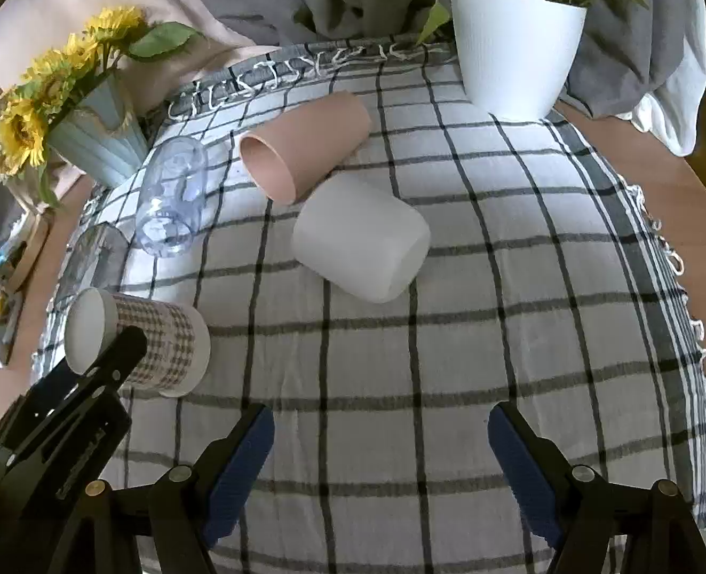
The distance of the surface at [536, 104] from the checked paper cup located at [161, 346] is about 40 cm.
The distance of the surface at [551, 419] from the surface at [287, 392] is about 16 cm.
The distance of the surface at [256, 202] from the surface at [623, 332] is about 32 cm.
The distance of the surface at [158, 290] from the surface at [506, 106] is about 39 cm.
Of the surface at [623, 332] and the surface at [158, 290], the camera is closer to the surface at [623, 332].
For the surface at [287, 392] versus the surface at [506, 106], closer to the camera is the surface at [287, 392].
Judging by eye, the checked paper cup located at [161, 346] is 18 cm from the camera.
